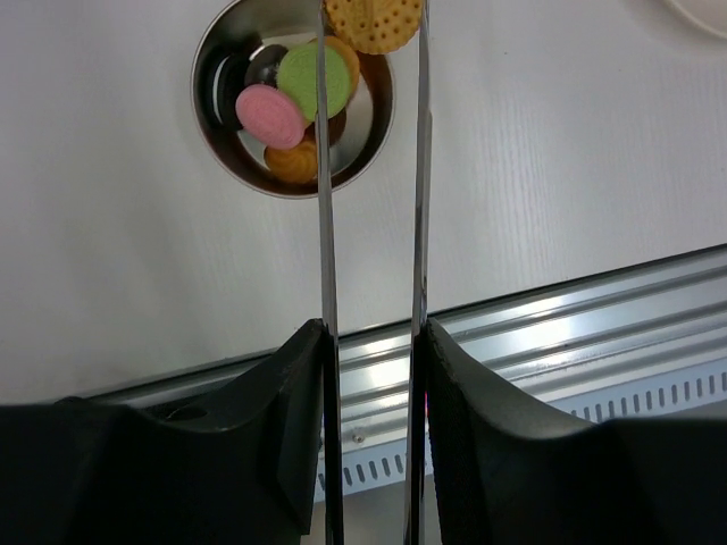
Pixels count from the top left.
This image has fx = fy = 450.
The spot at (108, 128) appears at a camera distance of 0.305 metres.
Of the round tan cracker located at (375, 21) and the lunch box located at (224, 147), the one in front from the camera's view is the round tan cracker.
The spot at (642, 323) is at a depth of 0.360 metres.
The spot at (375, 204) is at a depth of 0.327 metres.
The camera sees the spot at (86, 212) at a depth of 0.317 metres.
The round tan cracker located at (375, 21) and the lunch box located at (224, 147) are 0.125 metres apart.
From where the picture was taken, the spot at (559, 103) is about 0.319 metres away.
